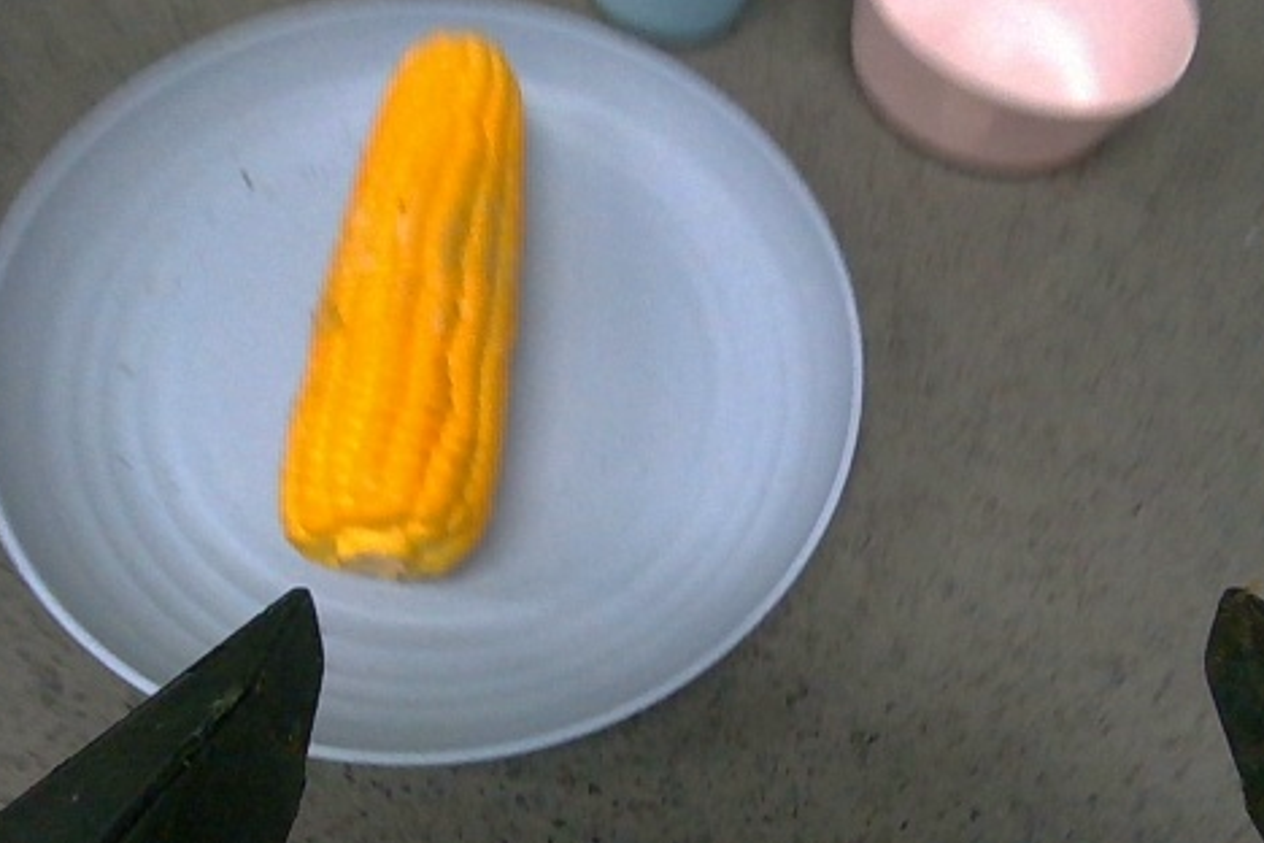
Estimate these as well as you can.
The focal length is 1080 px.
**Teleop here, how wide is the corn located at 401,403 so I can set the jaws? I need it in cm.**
4.6 centimetres

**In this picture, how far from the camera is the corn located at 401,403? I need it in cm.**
24.0 centimetres

